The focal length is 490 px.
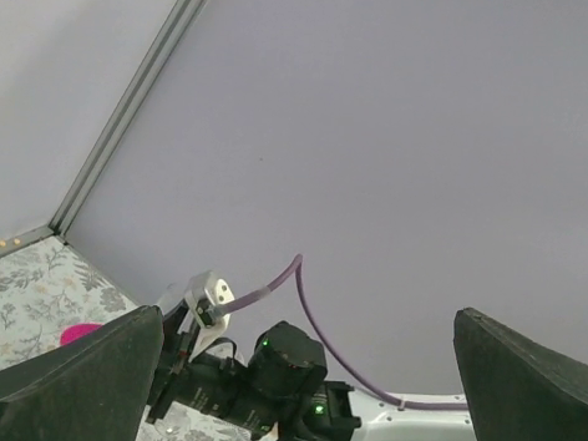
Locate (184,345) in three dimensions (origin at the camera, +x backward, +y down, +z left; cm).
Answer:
(-45.6, 11.8, 10.3)

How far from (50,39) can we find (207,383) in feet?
1.595

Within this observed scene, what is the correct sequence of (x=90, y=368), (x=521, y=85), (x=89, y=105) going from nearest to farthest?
(x=90, y=368) < (x=521, y=85) < (x=89, y=105)

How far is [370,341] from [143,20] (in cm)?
69.7

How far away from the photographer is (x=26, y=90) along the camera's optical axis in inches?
26.74

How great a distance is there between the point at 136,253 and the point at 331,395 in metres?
0.633

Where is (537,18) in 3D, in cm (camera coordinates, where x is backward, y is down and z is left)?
(-72.5, -30.4, -36.6)

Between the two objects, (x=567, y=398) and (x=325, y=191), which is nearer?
(x=567, y=398)

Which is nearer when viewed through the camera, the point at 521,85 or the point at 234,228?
the point at 521,85

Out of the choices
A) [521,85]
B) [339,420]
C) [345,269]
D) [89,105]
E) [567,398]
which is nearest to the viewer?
[567,398]

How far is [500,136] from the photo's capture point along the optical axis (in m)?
0.783

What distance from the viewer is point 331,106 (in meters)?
0.844

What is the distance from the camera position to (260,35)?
842 millimetres

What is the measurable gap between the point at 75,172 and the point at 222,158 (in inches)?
11.68

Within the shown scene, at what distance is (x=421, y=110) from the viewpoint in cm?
80.5

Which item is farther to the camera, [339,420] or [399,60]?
[399,60]

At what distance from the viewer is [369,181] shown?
0.861m

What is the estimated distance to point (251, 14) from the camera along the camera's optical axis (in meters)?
0.837

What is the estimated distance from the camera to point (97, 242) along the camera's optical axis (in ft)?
3.399

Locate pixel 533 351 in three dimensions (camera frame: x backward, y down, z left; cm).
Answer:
(-9.9, 2.8, -5.1)

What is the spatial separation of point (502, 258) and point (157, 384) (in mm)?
634

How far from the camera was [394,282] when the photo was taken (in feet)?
2.949

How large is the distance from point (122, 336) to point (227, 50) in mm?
815
